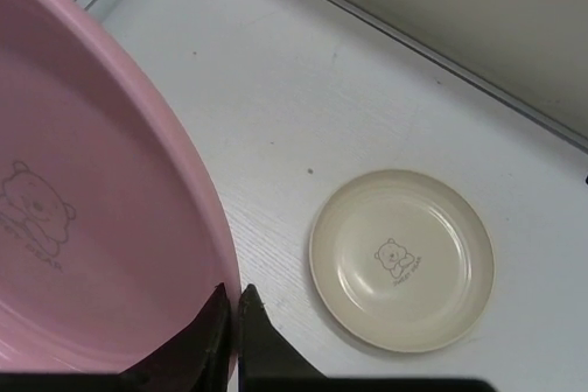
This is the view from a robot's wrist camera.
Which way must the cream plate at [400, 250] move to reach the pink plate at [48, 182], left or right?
left
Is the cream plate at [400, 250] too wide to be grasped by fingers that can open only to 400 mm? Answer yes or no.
no
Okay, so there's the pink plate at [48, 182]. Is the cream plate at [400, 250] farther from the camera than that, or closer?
farther
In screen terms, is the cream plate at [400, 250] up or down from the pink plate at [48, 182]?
down
